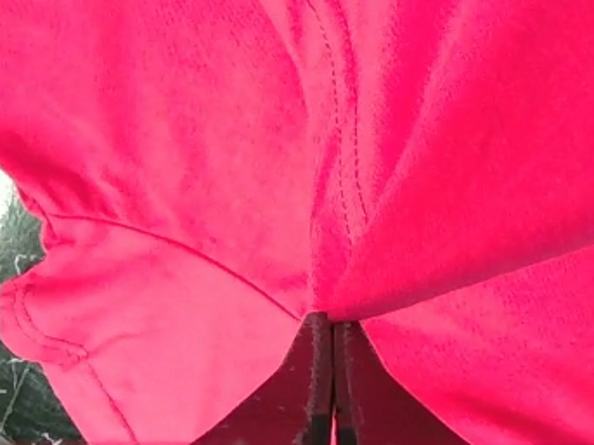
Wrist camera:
The distance between the lens and point (553,44) is 6.1 inches.
The distance between the lens and point (255,97) is 8.4 inches.
The distance between the lens and point (37,25) is 9.3 inches.
The distance between the lens and point (99,380) is 12.4 inches.
The distance between the lens and point (137,148) is 9.5 inches.
